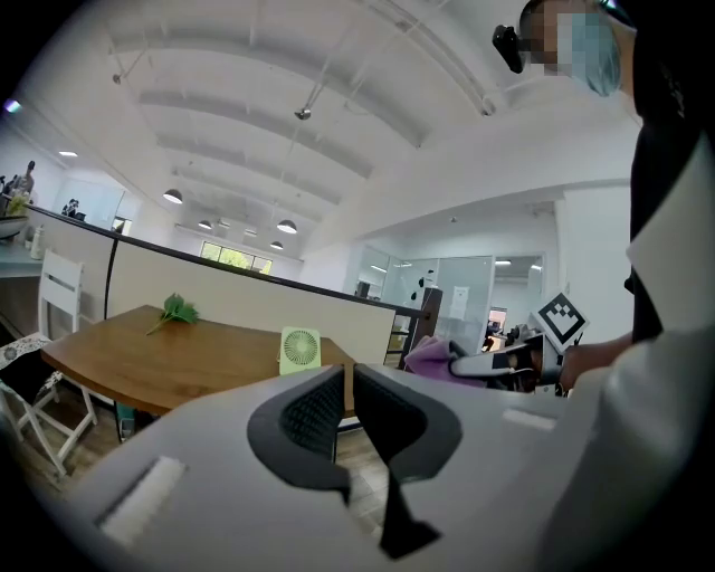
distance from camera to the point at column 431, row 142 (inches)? 80.1 inches.
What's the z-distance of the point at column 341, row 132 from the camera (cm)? 248.3 centimeters.
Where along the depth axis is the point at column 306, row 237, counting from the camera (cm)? 607.0 centimeters.
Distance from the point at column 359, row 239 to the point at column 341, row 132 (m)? 2.220 meters.
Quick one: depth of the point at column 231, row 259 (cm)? 508.1 centimeters.
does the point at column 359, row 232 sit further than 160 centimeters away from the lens Yes.
